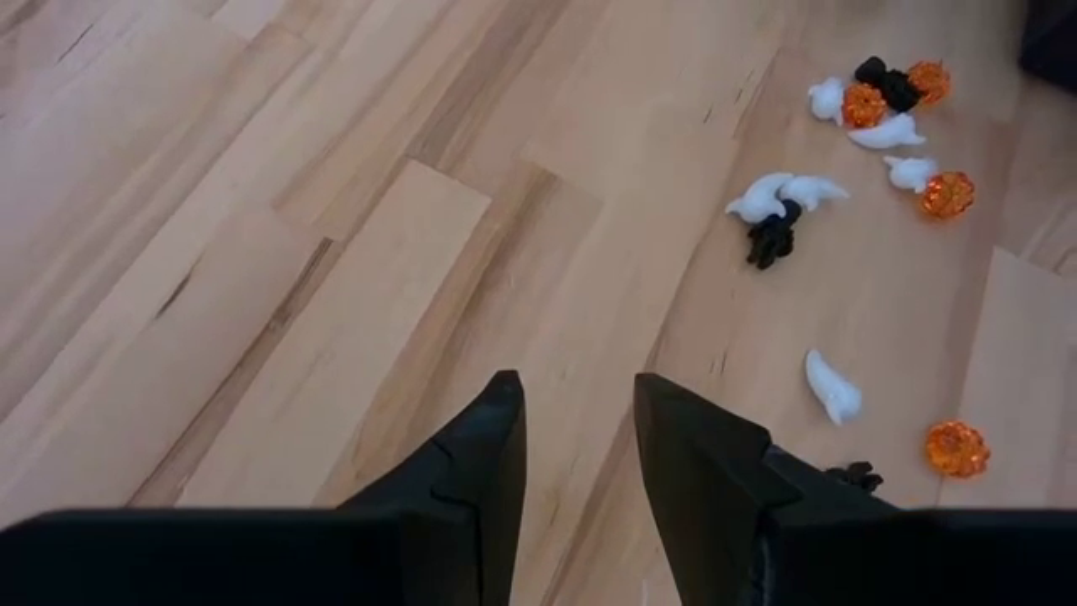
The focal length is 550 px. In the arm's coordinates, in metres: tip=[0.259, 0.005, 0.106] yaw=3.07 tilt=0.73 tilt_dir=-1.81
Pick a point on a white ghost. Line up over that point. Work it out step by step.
White ghost: pixel (896, 133)
Going straight down, the gripper lands at: (527, 459)
Error right in the image ≈ 0.187 m
Error up in the image ≈ 0.160 m
Image right, in the arm's axes = (cos(yaw), sin(yaw)) = (cos(3.07), sin(3.07)) = (-0.997, 0.072)
Image up, in the arm's axes = (-sin(yaw), cos(yaw)) = (-0.072, -0.997)
Move = error right × image right + error up × image up = 0.187 × (-0.997, 0.072) + 0.160 × (-0.072, -0.997) = (-0.198, -0.146) m
Goal = tip + move = (0.259, 0.005) + (-0.198, -0.146) = (0.061, -0.141) m
Length of the move = √((-0.198)² + (-0.146)²) = 0.246 m
Lined up before the move (within 0.02 m)? 0.246 ≥ 0.02, so no
